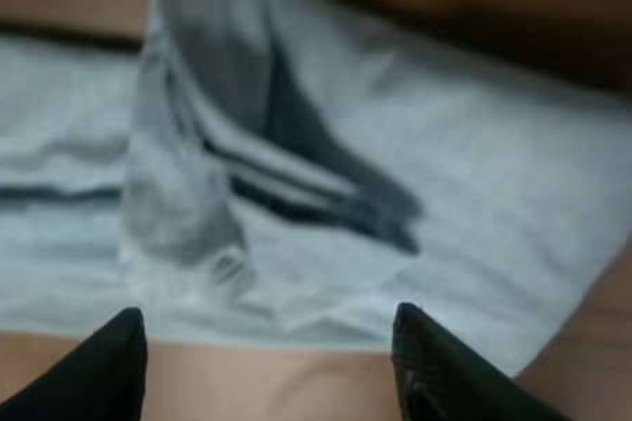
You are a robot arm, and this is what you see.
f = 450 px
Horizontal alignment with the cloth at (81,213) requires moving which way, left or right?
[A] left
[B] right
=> [A] left
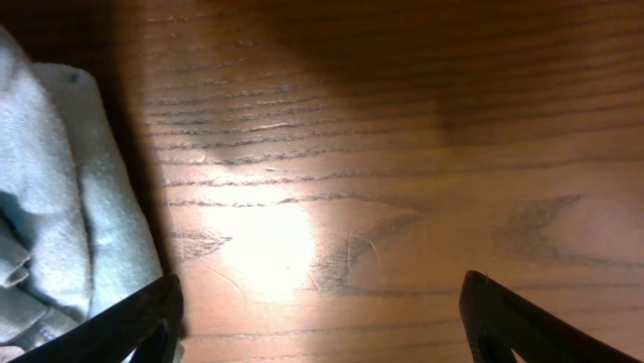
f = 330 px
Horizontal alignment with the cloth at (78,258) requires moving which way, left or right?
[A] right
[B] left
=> [B] left
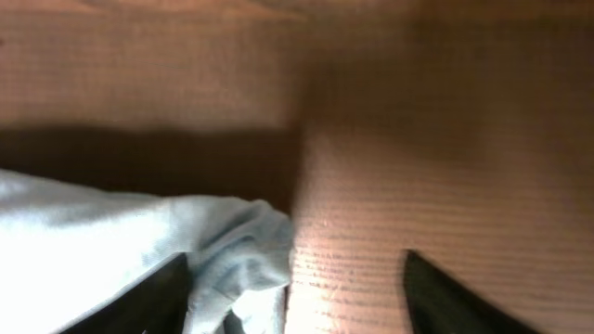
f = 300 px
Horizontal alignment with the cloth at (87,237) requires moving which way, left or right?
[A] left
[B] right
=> [A] left
